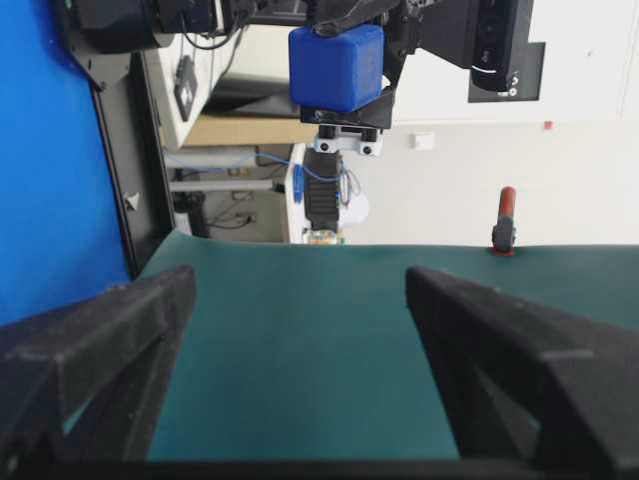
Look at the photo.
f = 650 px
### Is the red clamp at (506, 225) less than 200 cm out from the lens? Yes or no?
Yes.

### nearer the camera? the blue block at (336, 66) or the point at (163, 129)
The blue block at (336, 66), by the look of it.

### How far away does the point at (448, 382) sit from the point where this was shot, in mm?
I'd say 131 mm.

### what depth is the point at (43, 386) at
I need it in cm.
Estimated at 8 cm.

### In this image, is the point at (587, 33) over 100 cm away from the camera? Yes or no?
Yes.

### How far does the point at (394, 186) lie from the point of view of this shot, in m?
Maybe 2.81 m.

